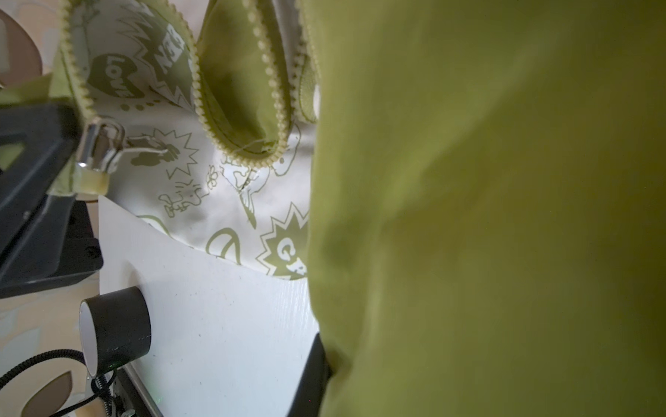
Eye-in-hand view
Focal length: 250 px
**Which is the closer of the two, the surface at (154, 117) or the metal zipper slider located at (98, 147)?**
Between the metal zipper slider located at (98, 147) and the surface at (154, 117), the nearer to the camera turns out to be the metal zipper slider located at (98, 147).

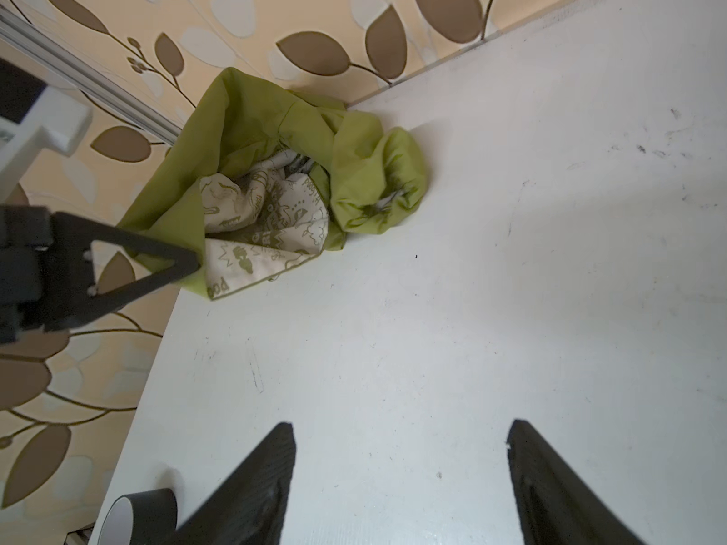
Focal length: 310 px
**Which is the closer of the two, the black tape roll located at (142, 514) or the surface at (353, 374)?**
Between the surface at (353, 374) and the black tape roll located at (142, 514), the nearer to the camera turns out to be the surface at (353, 374).

